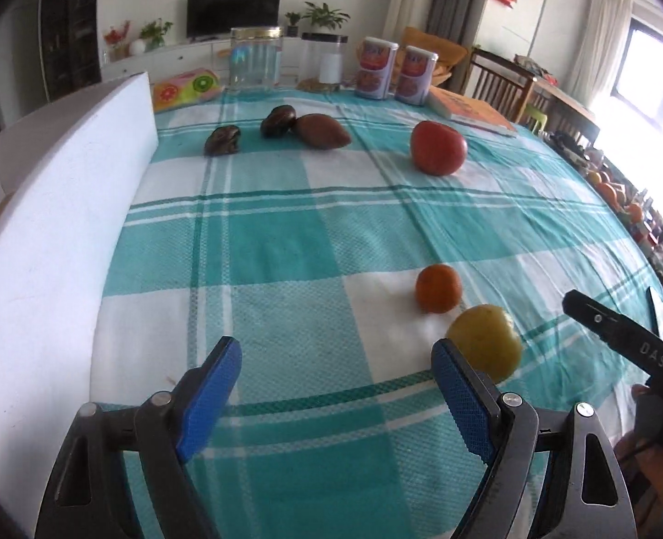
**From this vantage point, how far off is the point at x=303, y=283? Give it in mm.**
~185mm

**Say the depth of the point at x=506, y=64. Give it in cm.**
~137.5cm

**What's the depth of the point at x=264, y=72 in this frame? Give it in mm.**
~384mm

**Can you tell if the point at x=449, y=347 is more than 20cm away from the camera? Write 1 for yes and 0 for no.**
0

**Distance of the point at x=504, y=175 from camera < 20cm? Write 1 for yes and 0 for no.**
0

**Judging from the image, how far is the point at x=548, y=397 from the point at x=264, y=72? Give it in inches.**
~22.0in

